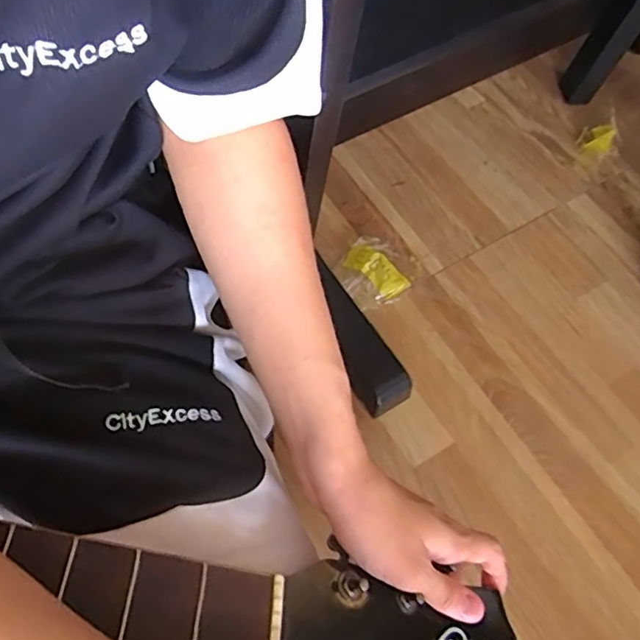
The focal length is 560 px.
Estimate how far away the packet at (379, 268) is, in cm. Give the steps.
Edges: (353, 242), (399, 297)
True size ≈ 7.2 cm
Size in pixels = √((399 − 353)² + (297 − 242)²) = 72 px
Distance from the camera = focal length × true size / size in pixels = 560 × 7.2 / 72 = 56.0 cm
